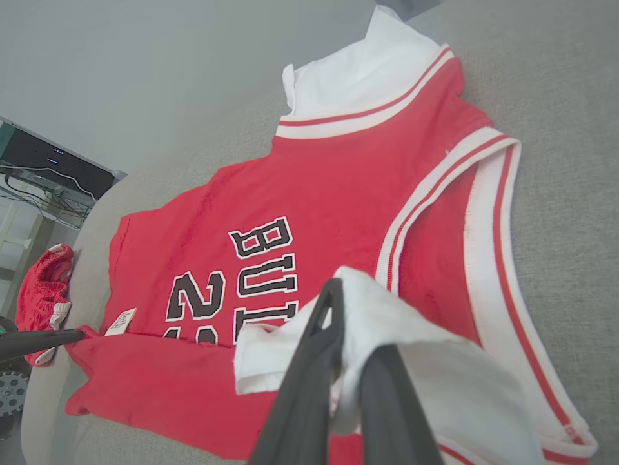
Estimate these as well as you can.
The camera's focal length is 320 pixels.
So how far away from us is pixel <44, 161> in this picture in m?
Approximately 1.419 m.
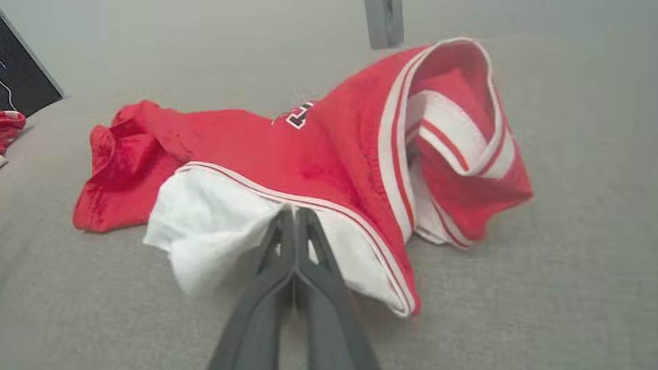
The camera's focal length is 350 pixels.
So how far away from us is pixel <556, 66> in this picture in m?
Approximately 0.336 m.
